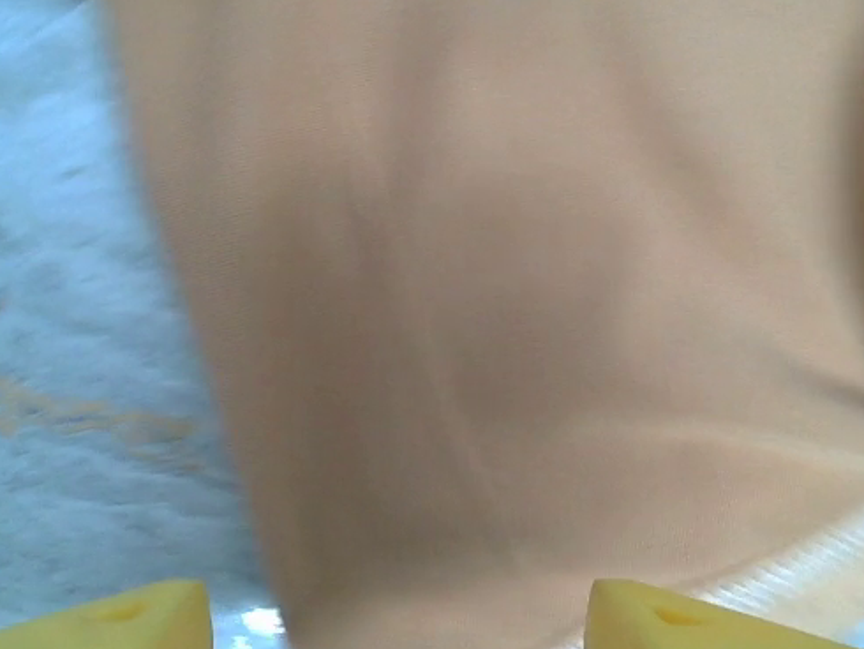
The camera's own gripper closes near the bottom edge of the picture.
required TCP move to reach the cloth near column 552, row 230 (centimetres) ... right 2.7; up 4.0; forward 5.0
